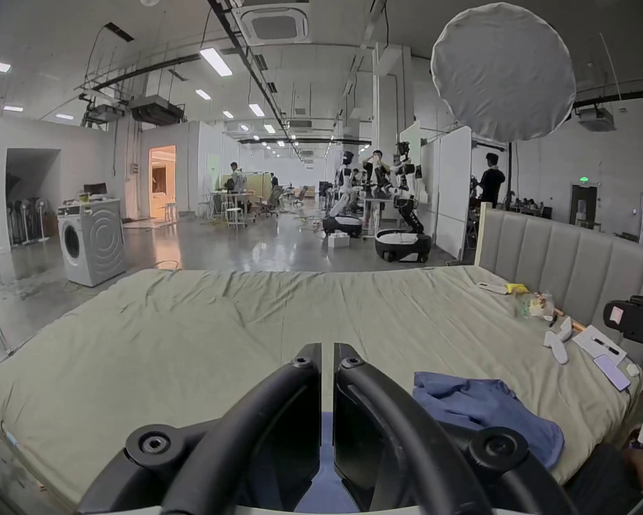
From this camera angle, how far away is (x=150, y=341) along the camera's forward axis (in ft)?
1.86

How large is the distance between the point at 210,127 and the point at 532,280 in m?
8.06

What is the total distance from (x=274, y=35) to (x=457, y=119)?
3.14m

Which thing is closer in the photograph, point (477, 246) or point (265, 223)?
point (477, 246)

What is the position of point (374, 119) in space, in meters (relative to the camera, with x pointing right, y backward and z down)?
(1.379, -5.539, -3.590)

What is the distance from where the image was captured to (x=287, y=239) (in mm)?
4207

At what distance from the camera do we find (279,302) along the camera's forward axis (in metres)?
0.88

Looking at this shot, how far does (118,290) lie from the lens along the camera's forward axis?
0.83 meters

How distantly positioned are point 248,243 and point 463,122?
138.05 inches

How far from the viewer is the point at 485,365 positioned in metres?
0.50

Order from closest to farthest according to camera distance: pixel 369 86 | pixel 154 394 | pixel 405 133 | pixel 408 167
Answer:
1. pixel 154 394
2. pixel 408 167
3. pixel 405 133
4. pixel 369 86

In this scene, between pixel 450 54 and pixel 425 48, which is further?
pixel 425 48

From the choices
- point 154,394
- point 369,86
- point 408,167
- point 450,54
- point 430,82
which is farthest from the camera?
point 369,86

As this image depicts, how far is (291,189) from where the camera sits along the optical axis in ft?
22.05

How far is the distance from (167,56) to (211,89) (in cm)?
202.0

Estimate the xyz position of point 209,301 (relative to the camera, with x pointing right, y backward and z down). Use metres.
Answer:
(-0.423, -0.846, 0.170)

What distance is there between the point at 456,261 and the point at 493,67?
93.91 inches

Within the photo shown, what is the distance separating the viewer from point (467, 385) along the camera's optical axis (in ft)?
1.30

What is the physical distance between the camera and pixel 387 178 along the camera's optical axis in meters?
2.93

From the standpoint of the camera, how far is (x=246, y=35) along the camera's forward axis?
7.847 ft

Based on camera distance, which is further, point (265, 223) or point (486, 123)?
point (265, 223)

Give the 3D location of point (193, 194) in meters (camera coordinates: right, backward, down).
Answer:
(-3.676, -6.176, -1.744)

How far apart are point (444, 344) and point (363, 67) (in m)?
7.56
